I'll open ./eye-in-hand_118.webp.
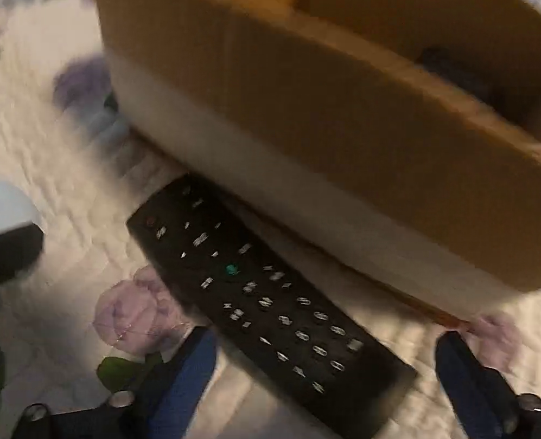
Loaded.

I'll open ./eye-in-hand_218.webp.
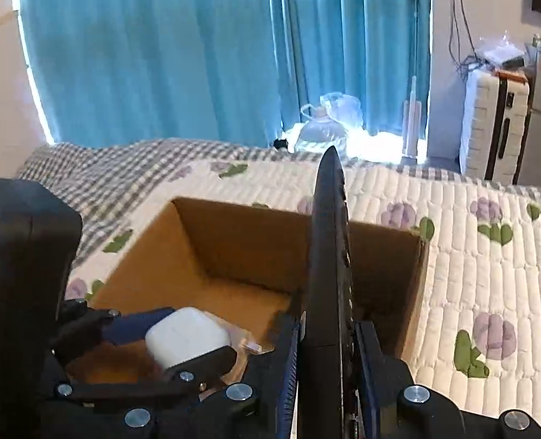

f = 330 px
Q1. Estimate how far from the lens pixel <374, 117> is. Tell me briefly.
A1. 204.2 cm or so.

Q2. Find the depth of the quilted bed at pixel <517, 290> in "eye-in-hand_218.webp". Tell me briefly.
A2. About 25.7 cm from the camera.

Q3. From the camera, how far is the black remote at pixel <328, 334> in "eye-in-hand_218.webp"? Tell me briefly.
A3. About 9.7 cm from the camera.

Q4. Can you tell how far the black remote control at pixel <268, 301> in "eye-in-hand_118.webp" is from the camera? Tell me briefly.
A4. 13.2 cm, roughly.

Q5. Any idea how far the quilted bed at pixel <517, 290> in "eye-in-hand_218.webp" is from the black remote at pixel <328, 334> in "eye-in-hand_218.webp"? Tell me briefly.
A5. Best guess: 27.7 cm.

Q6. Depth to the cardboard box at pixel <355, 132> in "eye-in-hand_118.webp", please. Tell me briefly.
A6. About 8.2 cm from the camera.

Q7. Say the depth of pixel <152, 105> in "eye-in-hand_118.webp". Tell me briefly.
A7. Looks like 13.2 cm.

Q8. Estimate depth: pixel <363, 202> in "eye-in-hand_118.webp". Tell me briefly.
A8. Roughly 10.1 cm from the viewpoint.

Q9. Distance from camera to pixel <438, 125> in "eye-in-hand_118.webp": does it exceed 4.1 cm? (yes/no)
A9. yes

